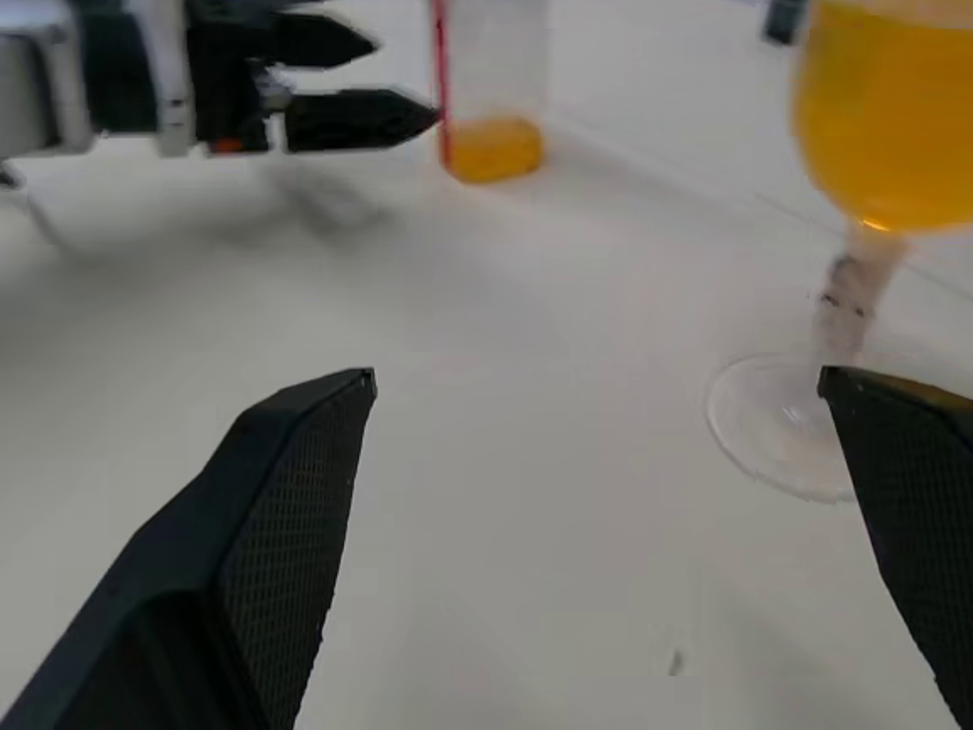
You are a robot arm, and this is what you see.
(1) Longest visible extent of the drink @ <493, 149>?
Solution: 5.8 centimeters
